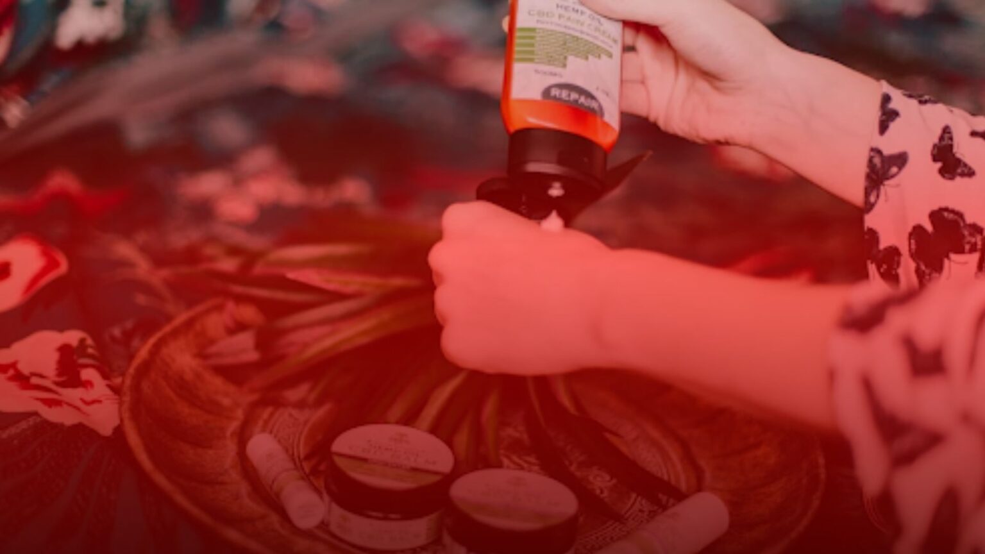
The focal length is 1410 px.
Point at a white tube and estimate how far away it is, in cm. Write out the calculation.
Position in the image: (286, 481)
Edges: (253, 436), (317, 524)
Size in the image = √((317 − 253)² + (524 − 436)²) = 109 px
True size ≈ 5.8 cm
Distance from the camera = focal length × true size / size in the image = 1410 × 5.8 / 109 = 75.0 cm
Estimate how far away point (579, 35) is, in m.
0.823
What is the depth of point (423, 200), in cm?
99.4
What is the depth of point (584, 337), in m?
0.730
